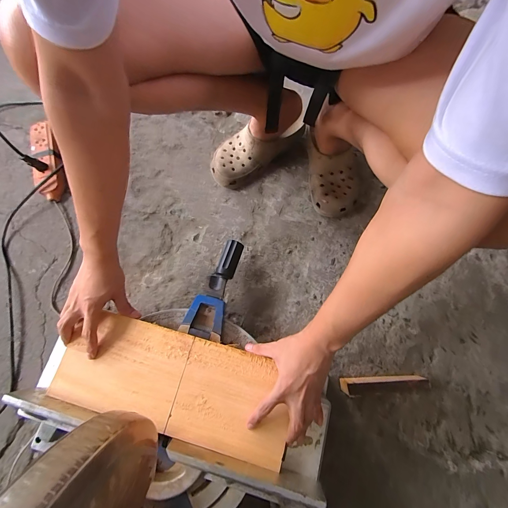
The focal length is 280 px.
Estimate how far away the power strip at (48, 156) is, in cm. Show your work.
Endpoints: (36, 123), (55, 202)
True size ≈ 19.5 cm
Size in pixels = √((55 − 36)² + (202 − 123)²) = 81 px
Distance from the camera = focal length × true size ÷ size in pixels = 280 × 19.5 ÷ 81 = 67.4 cm
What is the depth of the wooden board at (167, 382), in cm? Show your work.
Endpoints: (66, 347), (287, 421)
True size ≈ 37.1 cm
Size in pixels = √((287 − 66)² + (421 − 347)²) = 233 px
Distance from the camera = focal length × true size ÷ size in pixels = 280 × 37.1 ÷ 233 = 44.6 cm
